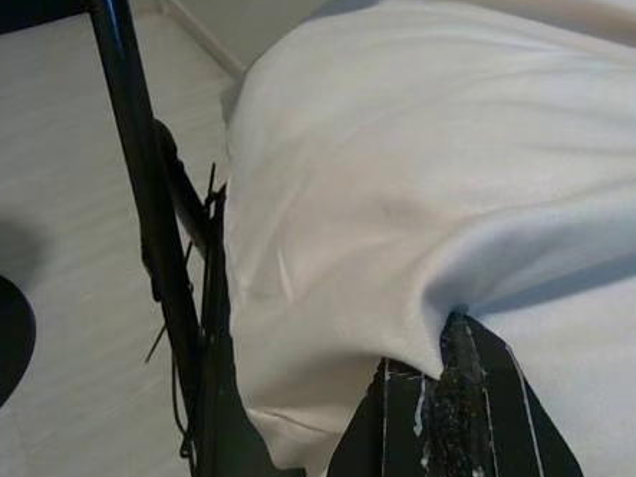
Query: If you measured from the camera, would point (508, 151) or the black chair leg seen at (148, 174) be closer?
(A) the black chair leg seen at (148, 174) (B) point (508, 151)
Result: (B) point (508, 151)
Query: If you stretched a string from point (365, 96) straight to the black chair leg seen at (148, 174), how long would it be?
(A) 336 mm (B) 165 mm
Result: (B) 165 mm
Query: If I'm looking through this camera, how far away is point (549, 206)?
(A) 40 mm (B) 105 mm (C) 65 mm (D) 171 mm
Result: (B) 105 mm
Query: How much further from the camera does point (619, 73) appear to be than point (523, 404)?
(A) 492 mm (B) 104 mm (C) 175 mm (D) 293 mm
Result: (B) 104 mm
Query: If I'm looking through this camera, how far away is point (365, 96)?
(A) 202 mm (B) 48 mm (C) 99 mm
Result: (A) 202 mm
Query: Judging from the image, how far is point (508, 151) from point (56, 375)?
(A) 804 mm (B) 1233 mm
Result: (A) 804 mm
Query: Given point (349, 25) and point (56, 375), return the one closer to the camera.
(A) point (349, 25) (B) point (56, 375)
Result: (A) point (349, 25)
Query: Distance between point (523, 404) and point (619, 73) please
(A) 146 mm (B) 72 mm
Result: (A) 146 mm
